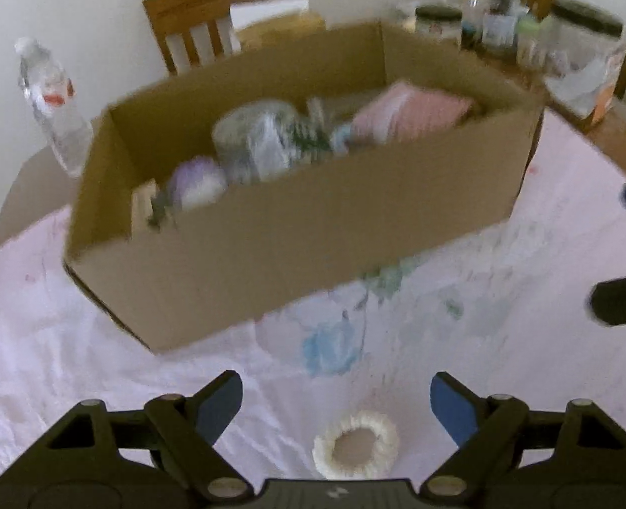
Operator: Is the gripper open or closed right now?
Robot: It's open.
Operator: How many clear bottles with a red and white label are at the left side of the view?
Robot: Just one.
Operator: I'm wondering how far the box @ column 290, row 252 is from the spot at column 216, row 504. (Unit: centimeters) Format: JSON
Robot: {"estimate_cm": 16.1}
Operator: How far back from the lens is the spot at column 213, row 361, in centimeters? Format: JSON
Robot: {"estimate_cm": 22.9}
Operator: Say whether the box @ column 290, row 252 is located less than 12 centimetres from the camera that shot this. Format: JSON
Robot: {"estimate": false}
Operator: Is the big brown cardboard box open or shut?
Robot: The box is open at the top, with several items visible inside.
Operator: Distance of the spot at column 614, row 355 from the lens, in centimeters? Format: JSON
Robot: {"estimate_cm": 17.9}
